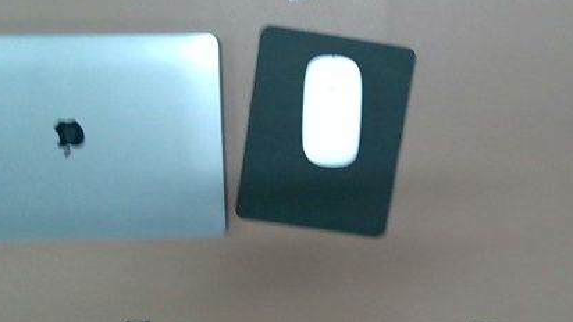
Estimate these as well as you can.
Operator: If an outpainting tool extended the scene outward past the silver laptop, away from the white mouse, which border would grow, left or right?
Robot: left
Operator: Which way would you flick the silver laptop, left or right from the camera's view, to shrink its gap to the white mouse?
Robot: right
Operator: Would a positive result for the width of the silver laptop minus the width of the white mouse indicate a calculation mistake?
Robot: no
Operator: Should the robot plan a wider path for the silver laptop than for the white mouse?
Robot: yes
